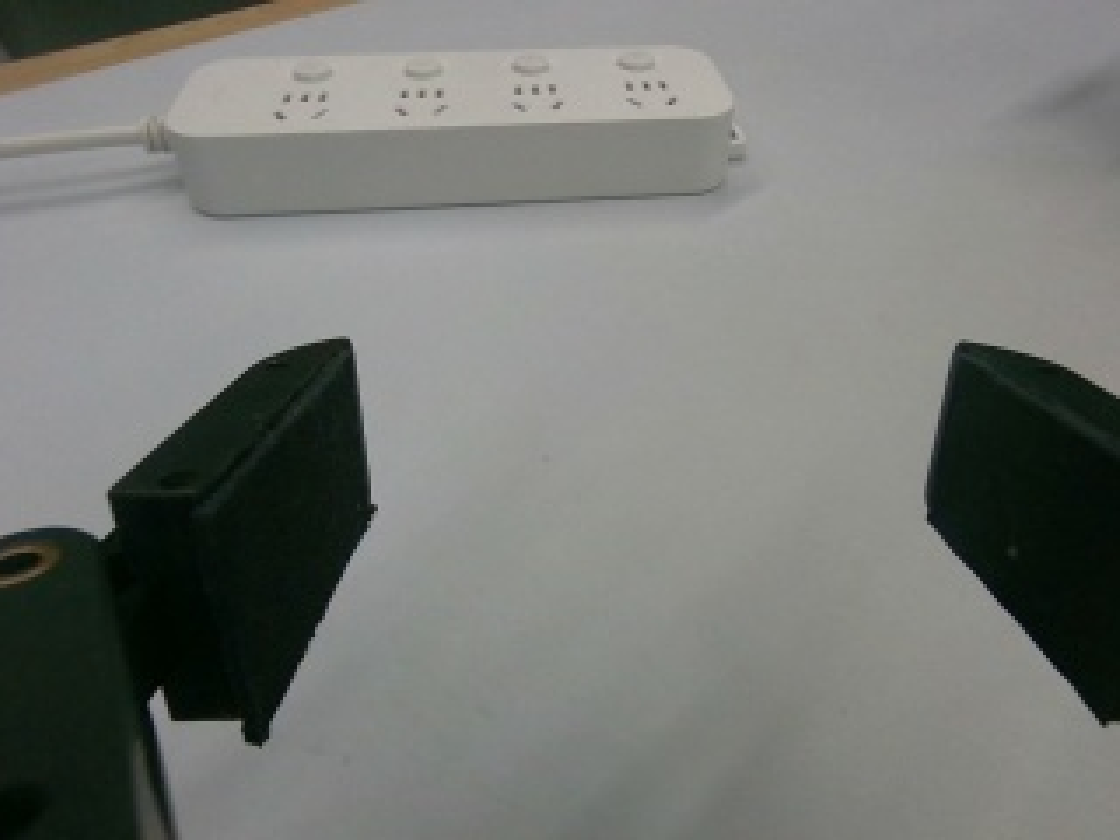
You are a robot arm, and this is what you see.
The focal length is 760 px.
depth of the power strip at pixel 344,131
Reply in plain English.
Measured from the camera, the power strip at pixel 344,131 is 25.9 cm away.
